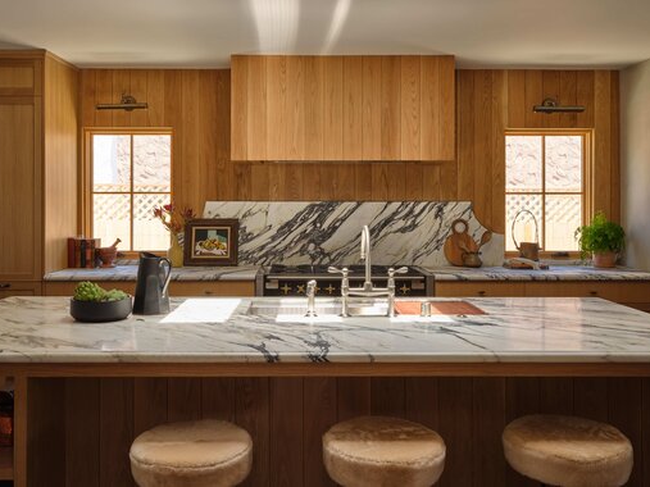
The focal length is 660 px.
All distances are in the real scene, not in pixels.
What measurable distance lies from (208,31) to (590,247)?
310 centimetres

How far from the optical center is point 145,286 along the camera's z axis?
264 centimetres

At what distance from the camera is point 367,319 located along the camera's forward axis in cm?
259

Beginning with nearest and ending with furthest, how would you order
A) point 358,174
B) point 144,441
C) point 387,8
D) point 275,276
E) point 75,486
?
point 144,441
point 75,486
point 387,8
point 275,276
point 358,174

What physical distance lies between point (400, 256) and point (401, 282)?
794 mm

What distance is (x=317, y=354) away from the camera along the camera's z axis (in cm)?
198

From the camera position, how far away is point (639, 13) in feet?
12.2

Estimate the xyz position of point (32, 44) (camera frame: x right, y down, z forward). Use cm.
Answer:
(-191, -130, 428)

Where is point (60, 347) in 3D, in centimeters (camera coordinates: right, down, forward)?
(-82, 32, 203)

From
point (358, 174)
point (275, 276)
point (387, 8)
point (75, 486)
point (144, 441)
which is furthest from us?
point (358, 174)

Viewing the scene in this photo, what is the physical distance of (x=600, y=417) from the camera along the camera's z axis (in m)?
2.40

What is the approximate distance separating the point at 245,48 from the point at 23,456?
3.15 m

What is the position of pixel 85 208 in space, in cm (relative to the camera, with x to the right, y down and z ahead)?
(-186, -27, 510)

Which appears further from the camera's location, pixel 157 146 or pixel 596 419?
pixel 157 146

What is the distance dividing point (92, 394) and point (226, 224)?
2673mm

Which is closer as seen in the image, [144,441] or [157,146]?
[144,441]

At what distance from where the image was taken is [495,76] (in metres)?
5.08

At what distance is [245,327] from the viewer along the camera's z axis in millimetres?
2384

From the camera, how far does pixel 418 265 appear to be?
5.00 meters

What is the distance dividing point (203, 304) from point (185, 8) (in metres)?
1.71

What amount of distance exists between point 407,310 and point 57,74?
323 cm

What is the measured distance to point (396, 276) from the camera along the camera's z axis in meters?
4.39

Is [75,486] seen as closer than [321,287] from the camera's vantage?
Yes
